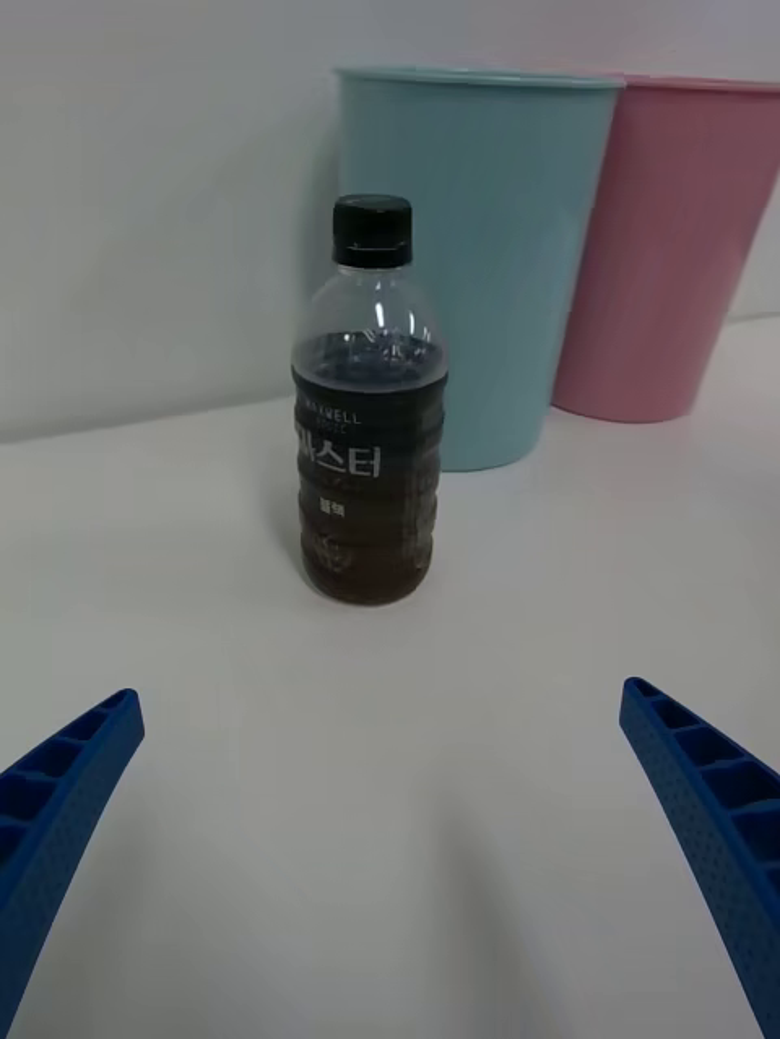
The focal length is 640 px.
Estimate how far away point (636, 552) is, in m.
0.37
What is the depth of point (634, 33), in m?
0.47
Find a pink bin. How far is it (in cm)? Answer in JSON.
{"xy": [673, 244], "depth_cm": 43.3}
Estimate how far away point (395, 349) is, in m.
0.26
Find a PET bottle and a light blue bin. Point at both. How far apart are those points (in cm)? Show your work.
PET bottle: pixel (364, 426), depth ≈ 26.2 cm
Light blue bin: pixel (468, 250), depth ≈ 35.4 cm
Gap across the image ≈ 12.5 cm
Depth gap = 35.4 - 26.2 = 9.2 cm
Total distance = √(gap across the image² + depth gap²) = √(12.5² + 9.2²) = 15.5 cm
